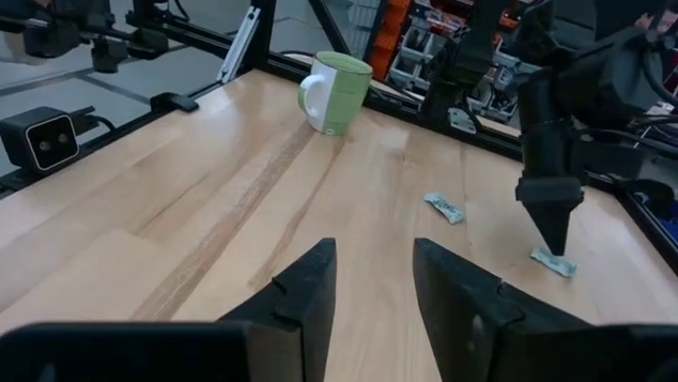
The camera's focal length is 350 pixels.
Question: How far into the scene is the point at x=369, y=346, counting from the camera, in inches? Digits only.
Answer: 10.5

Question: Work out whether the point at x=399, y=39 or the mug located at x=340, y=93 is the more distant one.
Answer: point at x=399, y=39

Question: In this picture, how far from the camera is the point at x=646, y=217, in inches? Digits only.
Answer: 21.7

